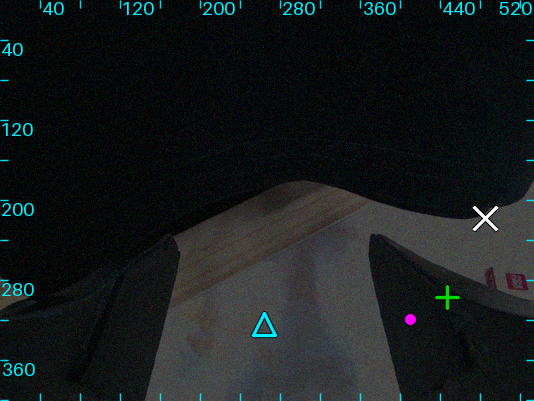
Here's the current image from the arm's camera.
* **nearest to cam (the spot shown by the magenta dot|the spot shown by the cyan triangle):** the spot shown by the magenta dot
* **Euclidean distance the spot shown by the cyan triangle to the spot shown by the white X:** 6.7 in
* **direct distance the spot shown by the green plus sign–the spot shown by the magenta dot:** 1.0 in
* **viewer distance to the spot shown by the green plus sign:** 3.2 in
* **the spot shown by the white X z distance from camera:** 9.0 in
